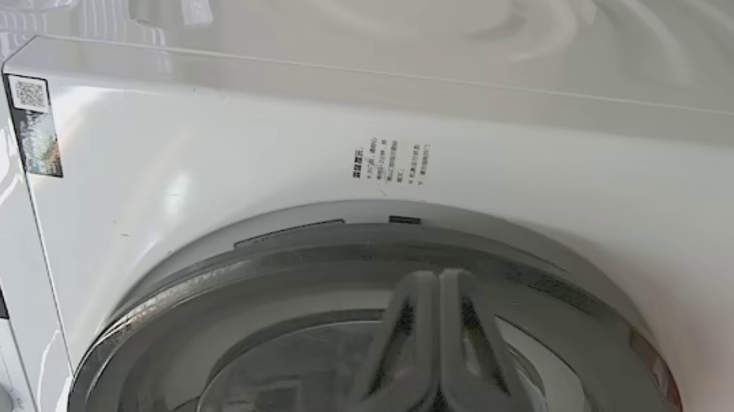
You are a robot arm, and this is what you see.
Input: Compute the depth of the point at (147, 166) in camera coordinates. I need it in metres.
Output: It's roughly 0.437 m from the lens.
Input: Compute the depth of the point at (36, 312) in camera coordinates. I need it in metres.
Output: It's roughly 0.505 m from the lens.
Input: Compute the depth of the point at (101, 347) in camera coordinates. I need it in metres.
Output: It's roughly 0.459 m from the lens.
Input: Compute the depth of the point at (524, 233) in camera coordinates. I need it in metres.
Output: It's roughly 0.440 m from the lens.
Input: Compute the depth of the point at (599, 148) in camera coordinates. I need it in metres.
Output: It's roughly 0.419 m from the lens.
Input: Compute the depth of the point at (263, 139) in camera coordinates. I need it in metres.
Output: It's roughly 0.428 m from the lens.
